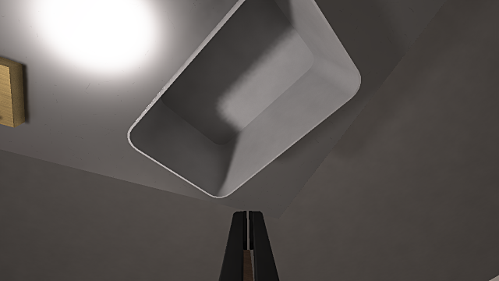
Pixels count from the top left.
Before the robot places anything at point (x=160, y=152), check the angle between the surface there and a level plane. 90 degrees.
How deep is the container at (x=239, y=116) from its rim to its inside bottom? 11.6 cm.
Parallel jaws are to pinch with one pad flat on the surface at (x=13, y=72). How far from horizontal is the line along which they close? 2 degrees.
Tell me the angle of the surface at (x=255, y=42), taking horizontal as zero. 0 degrees.
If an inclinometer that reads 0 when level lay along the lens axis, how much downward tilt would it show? 58 degrees.
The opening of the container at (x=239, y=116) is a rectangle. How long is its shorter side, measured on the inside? 12.5 cm.
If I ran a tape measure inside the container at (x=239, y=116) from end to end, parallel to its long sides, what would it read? 19.9 cm.
